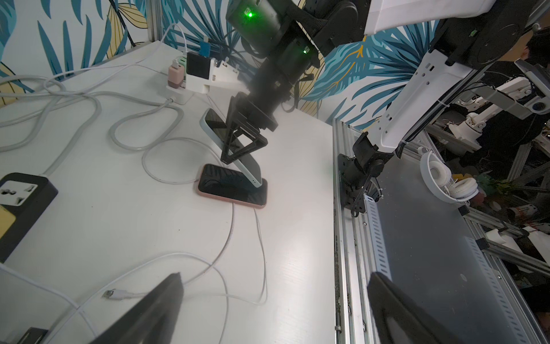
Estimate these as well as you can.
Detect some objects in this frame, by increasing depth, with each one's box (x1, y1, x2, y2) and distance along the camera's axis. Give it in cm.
- white charging cable: [103, 209, 268, 305], 26.2 cm
- pink smartphone: [197, 164, 268, 209], 41.1 cm

